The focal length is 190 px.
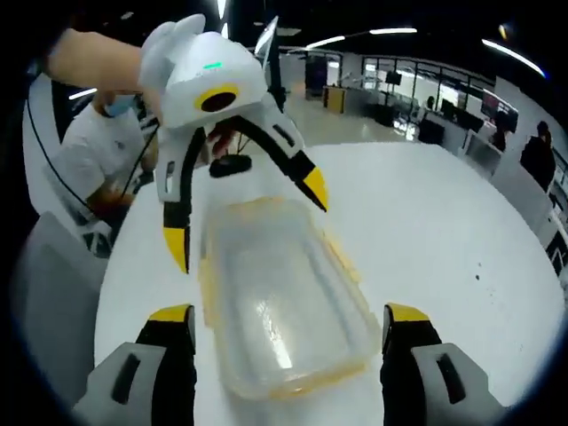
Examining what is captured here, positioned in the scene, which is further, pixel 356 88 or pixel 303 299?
pixel 356 88

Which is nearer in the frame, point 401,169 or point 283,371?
point 283,371

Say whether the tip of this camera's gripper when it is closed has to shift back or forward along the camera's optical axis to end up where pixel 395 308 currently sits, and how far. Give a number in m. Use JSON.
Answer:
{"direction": "back", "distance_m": 0.039}

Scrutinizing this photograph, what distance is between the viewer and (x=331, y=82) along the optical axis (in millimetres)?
3920

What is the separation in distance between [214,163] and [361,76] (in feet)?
16.788

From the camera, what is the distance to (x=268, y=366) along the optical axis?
138 mm

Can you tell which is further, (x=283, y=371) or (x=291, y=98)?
(x=291, y=98)

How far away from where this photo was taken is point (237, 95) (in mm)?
95

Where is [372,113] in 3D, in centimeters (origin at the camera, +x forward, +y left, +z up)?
(368.4, -205.9, 253.8)

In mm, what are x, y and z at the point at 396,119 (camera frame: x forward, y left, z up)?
(3351, -2511, 2278)

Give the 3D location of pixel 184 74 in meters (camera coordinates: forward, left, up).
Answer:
(0.068, 0.056, 0.079)

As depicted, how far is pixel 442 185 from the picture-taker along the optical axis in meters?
0.366

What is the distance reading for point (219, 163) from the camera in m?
0.389

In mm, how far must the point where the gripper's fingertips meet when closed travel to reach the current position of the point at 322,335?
74

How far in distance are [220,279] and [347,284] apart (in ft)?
0.496

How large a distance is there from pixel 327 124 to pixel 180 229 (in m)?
3.597

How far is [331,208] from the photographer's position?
0.304 metres

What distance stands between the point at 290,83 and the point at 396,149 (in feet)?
14.553

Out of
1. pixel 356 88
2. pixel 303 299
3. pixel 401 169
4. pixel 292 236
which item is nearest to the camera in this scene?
pixel 303 299

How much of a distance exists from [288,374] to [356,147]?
22.04 inches

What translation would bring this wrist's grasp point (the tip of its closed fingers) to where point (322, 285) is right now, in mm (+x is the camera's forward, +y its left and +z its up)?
(76, -30, -21)

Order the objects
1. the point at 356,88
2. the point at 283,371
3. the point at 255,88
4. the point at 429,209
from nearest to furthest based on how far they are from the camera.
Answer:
the point at 255,88
the point at 283,371
the point at 429,209
the point at 356,88

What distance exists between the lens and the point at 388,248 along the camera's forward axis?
0.236 metres

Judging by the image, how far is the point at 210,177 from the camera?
395 mm

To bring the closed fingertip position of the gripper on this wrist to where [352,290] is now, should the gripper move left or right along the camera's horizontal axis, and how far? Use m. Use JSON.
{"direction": "right", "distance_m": 0.064}

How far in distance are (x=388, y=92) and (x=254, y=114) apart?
481.0 cm

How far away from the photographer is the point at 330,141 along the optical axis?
250.6cm
